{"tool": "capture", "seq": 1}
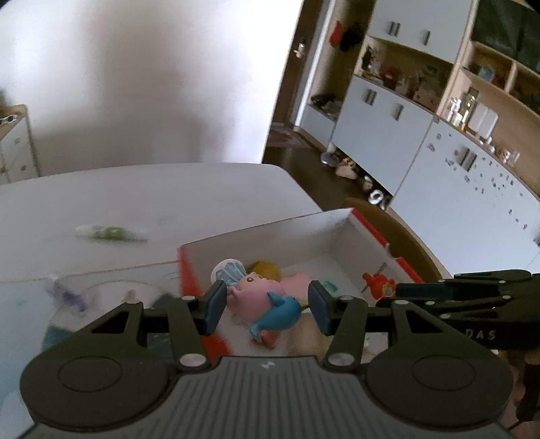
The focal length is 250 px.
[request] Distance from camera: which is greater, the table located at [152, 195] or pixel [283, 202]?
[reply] pixel [283, 202]
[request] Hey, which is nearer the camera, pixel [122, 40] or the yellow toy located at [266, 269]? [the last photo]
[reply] the yellow toy located at [266, 269]
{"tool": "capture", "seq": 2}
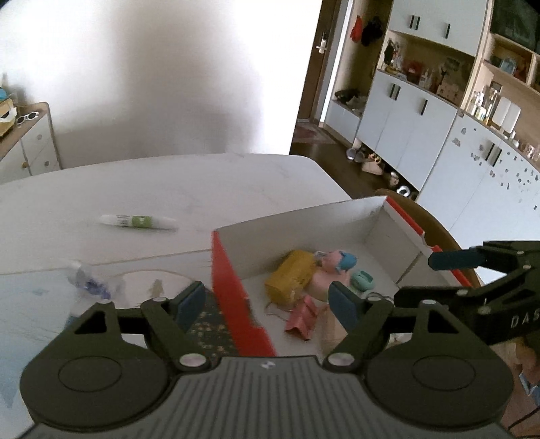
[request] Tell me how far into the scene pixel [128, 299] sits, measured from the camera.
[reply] about 0.283 metres
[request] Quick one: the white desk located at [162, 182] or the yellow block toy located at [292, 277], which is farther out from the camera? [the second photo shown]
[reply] the white desk
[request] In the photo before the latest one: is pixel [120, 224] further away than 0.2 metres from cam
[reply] yes
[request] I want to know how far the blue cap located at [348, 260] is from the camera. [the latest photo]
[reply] about 0.328 metres
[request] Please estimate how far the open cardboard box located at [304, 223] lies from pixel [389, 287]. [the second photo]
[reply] about 0.191 metres
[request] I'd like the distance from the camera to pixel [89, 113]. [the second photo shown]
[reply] about 0.860 metres
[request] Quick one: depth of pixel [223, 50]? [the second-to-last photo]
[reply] about 0.919 metres
